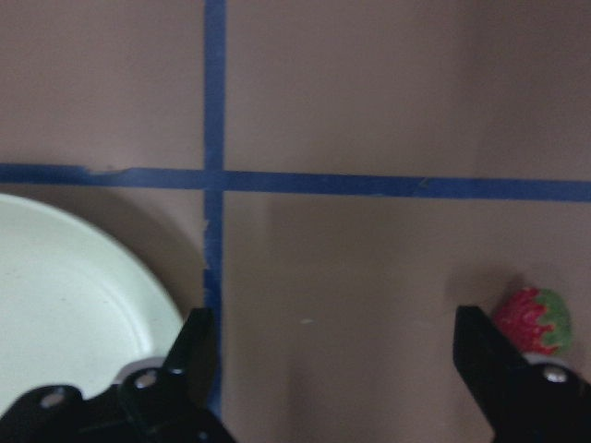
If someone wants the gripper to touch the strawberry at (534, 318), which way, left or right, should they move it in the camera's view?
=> right
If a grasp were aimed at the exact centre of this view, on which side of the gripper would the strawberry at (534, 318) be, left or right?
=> right
